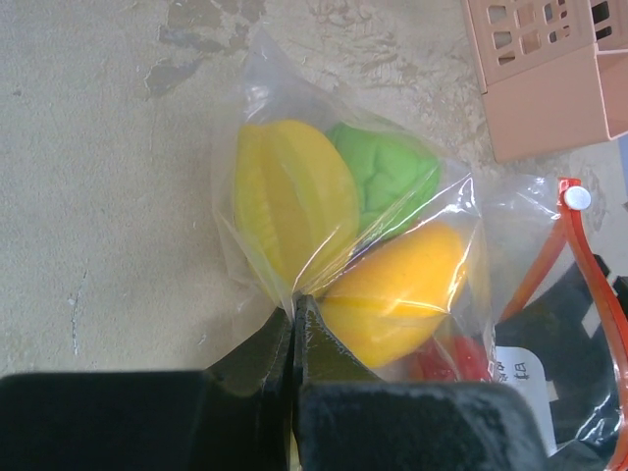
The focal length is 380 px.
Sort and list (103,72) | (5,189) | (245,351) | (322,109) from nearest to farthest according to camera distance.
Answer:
1. (245,351)
2. (5,189)
3. (103,72)
4. (322,109)

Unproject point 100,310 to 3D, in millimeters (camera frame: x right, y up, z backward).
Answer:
(-99, -32, -171)

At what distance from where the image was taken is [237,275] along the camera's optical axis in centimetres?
20.8

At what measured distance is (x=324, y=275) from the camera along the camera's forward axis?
0.514ft

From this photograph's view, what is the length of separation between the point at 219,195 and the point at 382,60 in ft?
0.530

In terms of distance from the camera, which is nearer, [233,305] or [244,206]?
[244,206]

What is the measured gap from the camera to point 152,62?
0.188 meters

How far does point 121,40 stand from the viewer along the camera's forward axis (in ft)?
0.591

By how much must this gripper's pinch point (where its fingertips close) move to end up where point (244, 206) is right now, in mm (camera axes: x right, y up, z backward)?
(-23, 39, -14)

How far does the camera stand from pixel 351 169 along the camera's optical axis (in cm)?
18.3

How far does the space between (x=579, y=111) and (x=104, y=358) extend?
0.345 meters

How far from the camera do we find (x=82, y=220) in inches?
6.65

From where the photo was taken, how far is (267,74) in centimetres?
22.2

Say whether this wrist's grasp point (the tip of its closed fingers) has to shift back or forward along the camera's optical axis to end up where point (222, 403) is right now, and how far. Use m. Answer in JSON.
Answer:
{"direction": "back", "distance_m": 0.108}

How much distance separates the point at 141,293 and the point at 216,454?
160 millimetres

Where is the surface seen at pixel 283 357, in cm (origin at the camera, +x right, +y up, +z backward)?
(-0.8, -2.7, -8.6)

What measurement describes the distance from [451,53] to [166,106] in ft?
0.801

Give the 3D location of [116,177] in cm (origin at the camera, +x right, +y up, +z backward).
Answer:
(-9.5, 2.9, -17.7)

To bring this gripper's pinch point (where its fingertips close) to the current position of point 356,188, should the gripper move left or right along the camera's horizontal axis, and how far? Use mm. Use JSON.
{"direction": "right", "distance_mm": 26}

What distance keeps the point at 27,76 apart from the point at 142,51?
5.0 cm

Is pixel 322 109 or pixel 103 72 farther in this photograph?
pixel 322 109

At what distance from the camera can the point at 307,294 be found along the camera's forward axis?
0.145 meters

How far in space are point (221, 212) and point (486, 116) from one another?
263 millimetres

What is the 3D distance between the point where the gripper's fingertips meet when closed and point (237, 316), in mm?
71

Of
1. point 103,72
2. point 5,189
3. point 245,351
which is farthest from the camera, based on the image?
point 103,72

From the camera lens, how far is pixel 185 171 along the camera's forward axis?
7.67 inches

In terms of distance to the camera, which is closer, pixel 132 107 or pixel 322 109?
pixel 132 107
